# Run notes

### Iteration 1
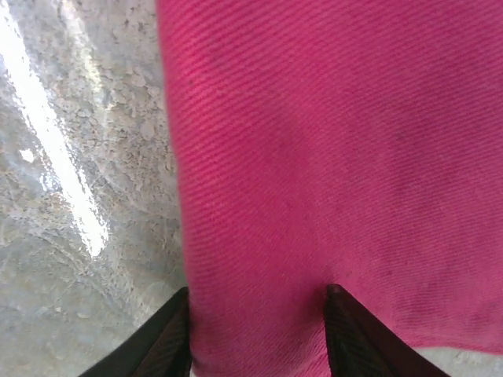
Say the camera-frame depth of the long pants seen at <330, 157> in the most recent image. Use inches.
3.4

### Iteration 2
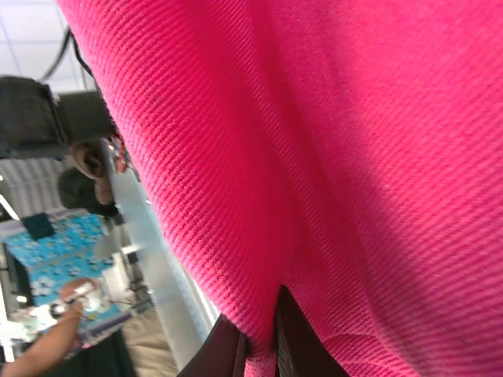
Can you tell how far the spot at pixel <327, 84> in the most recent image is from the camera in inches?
3.9
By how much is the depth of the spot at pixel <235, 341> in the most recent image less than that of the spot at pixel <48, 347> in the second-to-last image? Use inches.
1.4

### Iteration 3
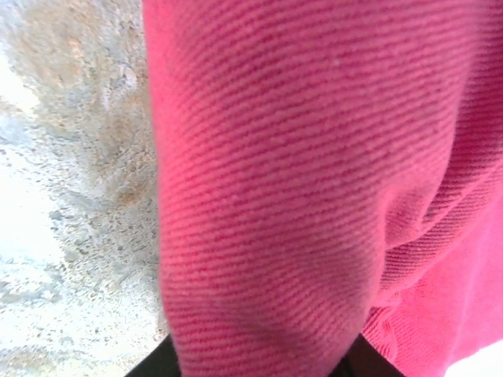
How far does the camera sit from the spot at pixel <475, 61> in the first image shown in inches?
3.3
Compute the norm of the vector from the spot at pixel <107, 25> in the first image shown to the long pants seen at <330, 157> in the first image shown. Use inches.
2.5
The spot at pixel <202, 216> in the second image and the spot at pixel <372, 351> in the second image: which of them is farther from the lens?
spot at pixel <372, 351> in the second image
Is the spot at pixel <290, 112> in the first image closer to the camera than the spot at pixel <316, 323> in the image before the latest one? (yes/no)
yes
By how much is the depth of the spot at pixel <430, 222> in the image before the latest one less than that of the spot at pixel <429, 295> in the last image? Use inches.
2.1
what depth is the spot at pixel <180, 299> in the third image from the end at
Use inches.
3.2
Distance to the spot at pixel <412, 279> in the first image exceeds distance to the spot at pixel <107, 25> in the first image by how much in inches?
1.6
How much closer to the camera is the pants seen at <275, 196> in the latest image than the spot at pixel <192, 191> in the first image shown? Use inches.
0.8
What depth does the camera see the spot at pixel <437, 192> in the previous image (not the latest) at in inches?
3.0
